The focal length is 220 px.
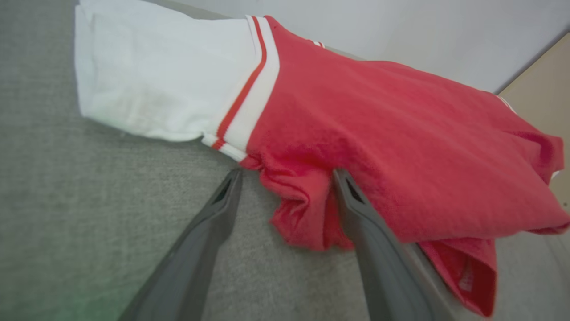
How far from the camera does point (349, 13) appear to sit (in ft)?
1.587

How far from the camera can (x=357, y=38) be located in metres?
0.537
